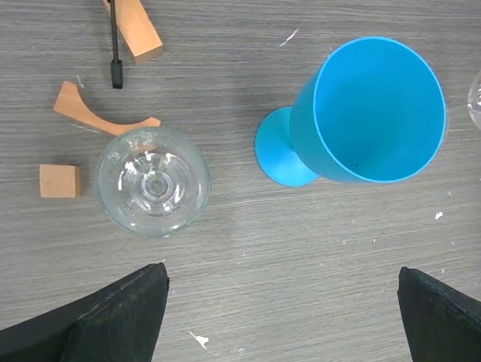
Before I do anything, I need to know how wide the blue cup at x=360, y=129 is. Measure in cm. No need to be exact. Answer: 8 cm, roughly.
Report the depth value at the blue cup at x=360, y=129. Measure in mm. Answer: Depth: 307 mm.
